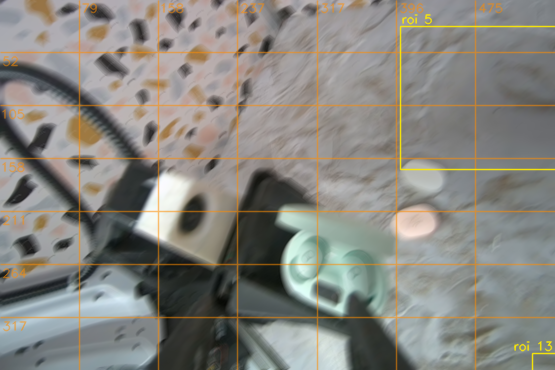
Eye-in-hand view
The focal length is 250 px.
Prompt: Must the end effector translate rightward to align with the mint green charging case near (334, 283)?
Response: yes

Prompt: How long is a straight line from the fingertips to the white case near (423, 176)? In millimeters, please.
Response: My estimate: 360 millimetres.

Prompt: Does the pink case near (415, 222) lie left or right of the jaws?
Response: Easy: right.

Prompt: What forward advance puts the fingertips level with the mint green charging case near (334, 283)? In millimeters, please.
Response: 32 millimetres in the pointing direction.

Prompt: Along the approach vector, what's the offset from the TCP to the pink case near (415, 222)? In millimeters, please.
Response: Looks like 225 millimetres.

